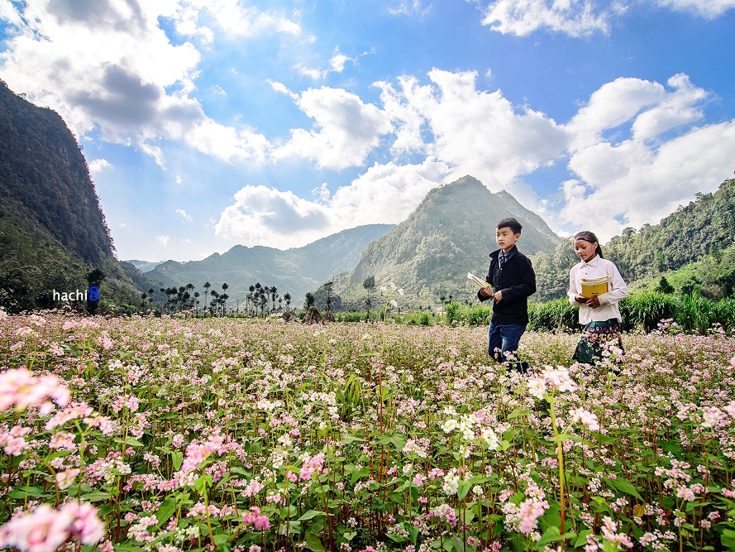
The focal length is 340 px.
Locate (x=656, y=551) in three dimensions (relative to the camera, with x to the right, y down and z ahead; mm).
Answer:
(1557, 1484, 1781)

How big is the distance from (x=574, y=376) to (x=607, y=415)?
0.73 meters

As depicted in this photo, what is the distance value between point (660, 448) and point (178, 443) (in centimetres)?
422

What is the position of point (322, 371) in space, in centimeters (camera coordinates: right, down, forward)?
(-56, 122, 438)

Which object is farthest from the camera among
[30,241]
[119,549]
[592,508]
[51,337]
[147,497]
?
[30,241]

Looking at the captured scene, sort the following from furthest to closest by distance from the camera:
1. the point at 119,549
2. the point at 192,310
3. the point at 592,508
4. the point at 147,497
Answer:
the point at 192,310, the point at 147,497, the point at 592,508, the point at 119,549

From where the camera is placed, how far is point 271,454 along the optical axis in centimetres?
243

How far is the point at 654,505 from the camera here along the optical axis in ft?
8.09

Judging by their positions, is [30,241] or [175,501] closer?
[175,501]

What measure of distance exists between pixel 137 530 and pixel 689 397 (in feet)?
16.9

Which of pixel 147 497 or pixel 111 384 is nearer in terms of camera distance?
pixel 147 497

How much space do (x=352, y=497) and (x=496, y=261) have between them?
4569 millimetres

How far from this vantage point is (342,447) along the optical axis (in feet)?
9.44

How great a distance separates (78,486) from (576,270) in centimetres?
635

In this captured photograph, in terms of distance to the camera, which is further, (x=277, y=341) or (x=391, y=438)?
(x=277, y=341)

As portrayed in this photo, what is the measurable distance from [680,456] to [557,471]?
1.35m

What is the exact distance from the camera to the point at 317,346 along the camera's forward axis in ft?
23.1

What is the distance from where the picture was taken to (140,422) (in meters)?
2.54

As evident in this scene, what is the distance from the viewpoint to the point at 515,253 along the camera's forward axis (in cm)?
561

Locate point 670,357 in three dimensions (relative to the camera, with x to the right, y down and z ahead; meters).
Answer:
(4.91, 1.32, 5.36)

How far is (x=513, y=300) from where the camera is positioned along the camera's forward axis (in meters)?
5.27

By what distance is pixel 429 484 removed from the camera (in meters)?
2.34

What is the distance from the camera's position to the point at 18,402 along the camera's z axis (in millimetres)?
955
